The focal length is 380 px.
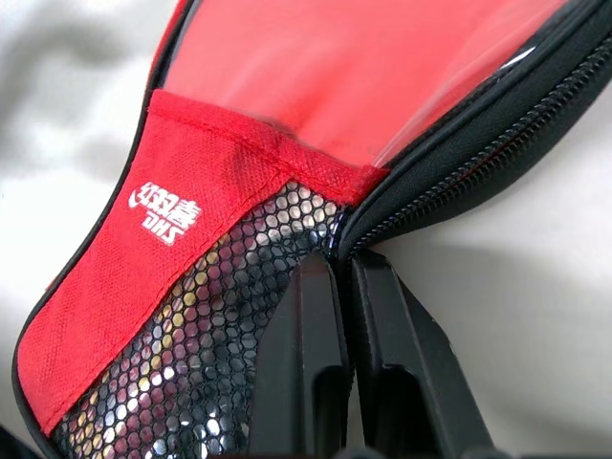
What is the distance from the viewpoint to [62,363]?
123mm

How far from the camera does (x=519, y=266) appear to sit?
0.095 meters

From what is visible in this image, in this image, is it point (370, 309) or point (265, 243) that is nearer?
point (370, 309)

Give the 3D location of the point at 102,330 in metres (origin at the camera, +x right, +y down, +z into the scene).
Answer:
(-0.063, 0.032, 0.118)

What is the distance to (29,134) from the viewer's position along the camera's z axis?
9.28 inches

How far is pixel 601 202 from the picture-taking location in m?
0.089

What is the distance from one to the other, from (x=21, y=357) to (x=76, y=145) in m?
0.127

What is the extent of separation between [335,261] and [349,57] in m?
0.062

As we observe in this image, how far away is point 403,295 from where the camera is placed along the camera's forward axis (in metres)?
0.072

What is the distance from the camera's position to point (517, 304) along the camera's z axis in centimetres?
9.4

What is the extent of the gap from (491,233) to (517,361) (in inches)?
1.26

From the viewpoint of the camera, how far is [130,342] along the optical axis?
11.2cm

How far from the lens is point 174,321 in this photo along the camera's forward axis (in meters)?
0.103

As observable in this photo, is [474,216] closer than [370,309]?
No

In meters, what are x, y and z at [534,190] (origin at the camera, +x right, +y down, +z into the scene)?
(0.059, -0.010, 0.094)

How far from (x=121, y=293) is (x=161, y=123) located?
0.193 ft
